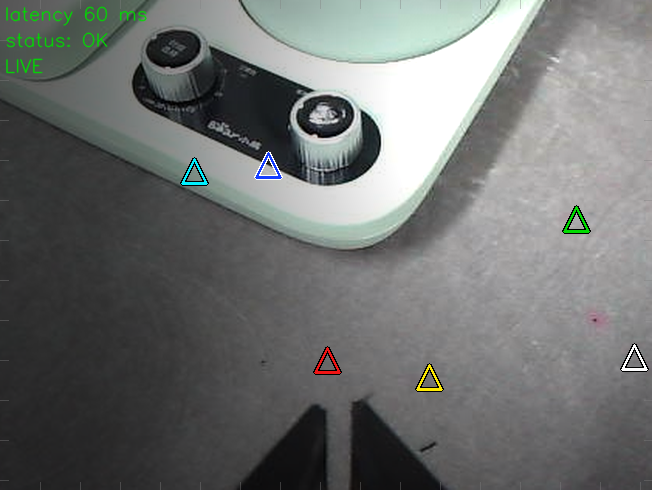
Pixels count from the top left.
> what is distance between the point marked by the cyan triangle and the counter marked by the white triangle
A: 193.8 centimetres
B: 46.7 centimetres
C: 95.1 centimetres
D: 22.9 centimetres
D
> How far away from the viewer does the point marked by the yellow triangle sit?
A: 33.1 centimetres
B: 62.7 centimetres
A
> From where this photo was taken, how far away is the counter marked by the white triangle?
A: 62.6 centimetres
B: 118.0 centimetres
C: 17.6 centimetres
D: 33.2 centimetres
D
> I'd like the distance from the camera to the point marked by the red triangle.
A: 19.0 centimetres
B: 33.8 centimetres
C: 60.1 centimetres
B
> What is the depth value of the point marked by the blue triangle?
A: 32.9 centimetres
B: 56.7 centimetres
A
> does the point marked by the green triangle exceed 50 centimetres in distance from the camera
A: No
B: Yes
A
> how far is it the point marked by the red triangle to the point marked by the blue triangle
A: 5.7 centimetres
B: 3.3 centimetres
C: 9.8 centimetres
C
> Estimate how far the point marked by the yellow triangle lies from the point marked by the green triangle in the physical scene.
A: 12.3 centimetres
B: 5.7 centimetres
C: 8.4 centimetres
A
